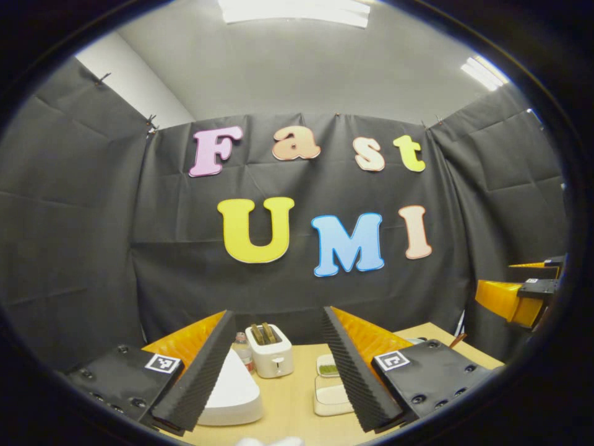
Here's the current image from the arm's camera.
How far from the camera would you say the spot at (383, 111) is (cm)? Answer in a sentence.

Its depth is about 234.5 cm.

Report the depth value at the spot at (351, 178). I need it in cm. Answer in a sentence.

The depth is 100.8 cm.

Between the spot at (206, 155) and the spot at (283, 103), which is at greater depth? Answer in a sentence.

The spot at (283, 103) is the farther one.

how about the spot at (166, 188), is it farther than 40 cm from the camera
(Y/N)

Y

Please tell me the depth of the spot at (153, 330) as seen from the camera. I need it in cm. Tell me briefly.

About 75.5 cm.

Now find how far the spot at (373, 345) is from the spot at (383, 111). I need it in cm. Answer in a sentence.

It comes to 327.2 cm.

